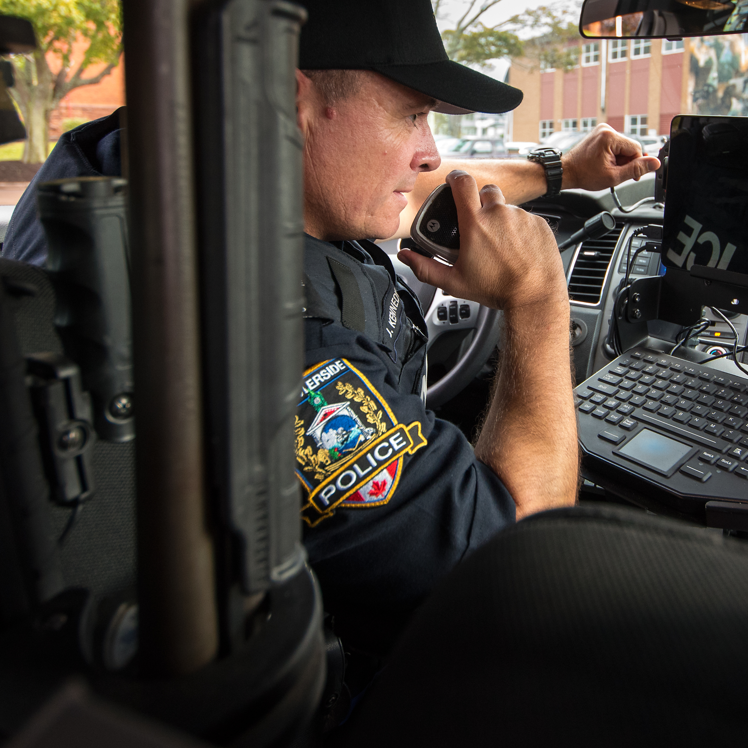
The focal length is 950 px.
sensor-to-laptop keyboard distance:
980 mm
